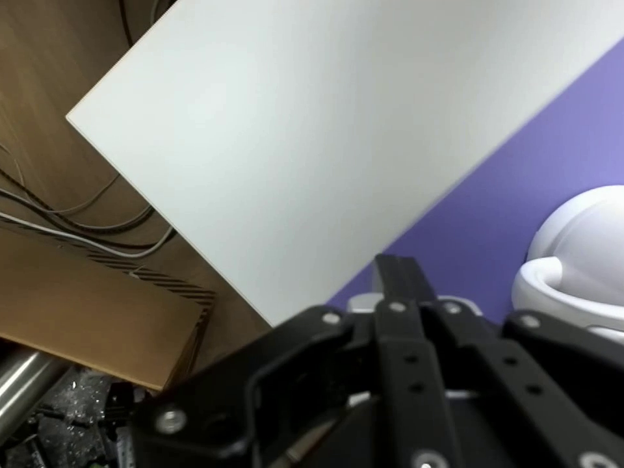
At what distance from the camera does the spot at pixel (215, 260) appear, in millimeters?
402mm
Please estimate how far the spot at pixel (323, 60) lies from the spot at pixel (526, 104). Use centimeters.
16.3cm
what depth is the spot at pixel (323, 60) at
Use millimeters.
369mm
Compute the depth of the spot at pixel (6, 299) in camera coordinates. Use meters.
0.749m
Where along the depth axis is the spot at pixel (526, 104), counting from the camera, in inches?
14.8in
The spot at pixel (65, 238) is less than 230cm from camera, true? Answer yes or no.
yes
